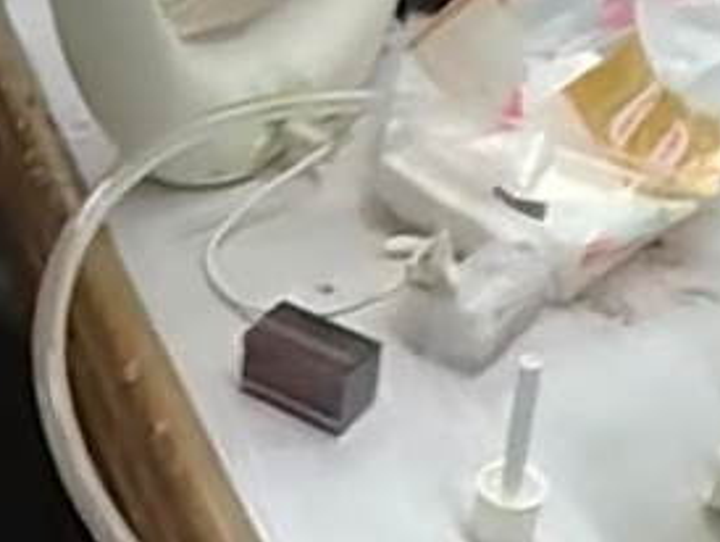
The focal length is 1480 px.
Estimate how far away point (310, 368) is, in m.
0.45
